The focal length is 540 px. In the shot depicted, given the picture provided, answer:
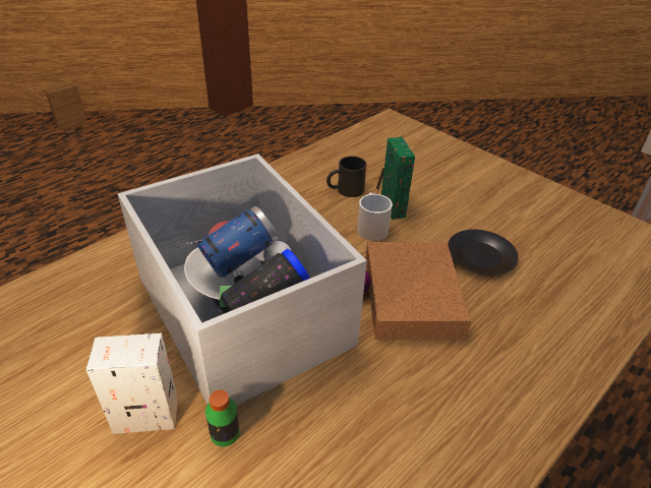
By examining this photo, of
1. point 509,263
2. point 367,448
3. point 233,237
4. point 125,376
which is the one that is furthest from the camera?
point 509,263

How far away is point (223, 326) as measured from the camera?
2.615 ft

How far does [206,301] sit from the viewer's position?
3.657 ft

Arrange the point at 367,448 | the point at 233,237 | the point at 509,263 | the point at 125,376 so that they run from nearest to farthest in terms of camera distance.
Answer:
the point at 125,376 < the point at 367,448 < the point at 233,237 < the point at 509,263

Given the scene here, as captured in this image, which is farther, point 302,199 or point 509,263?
point 509,263

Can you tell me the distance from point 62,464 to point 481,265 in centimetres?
90.6

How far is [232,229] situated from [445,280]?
0.446 metres

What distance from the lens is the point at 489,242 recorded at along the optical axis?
4.210 ft

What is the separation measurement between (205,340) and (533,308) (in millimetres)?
700

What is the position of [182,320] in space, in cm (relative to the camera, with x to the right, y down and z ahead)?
(-22.9, 12.3, 85.9)

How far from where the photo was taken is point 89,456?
0.852 m

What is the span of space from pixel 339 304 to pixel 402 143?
522 mm

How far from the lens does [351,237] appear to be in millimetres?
1294

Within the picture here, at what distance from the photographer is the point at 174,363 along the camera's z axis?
0.996 metres

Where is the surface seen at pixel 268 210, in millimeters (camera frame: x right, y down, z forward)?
(-127, -73, 1186)

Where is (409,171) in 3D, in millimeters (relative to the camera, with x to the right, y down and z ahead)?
(198, -172, 1268)

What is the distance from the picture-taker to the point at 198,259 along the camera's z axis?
108.7cm

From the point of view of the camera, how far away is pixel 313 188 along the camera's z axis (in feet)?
4.756

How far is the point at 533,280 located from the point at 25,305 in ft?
3.546

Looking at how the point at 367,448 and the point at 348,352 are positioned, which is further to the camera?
the point at 348,352

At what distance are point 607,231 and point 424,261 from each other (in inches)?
20.96

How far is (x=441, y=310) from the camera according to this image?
1.043 meters
